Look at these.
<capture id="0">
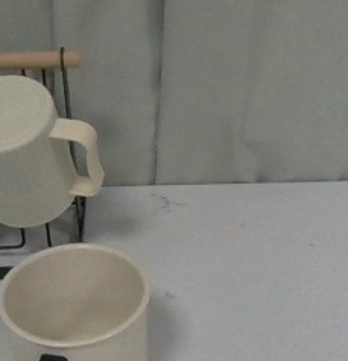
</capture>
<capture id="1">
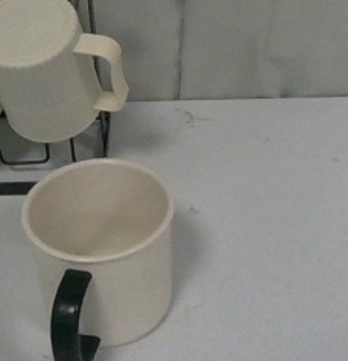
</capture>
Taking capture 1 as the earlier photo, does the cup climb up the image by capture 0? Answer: no
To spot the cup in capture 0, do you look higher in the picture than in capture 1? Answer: no
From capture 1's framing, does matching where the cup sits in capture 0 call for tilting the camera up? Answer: yes
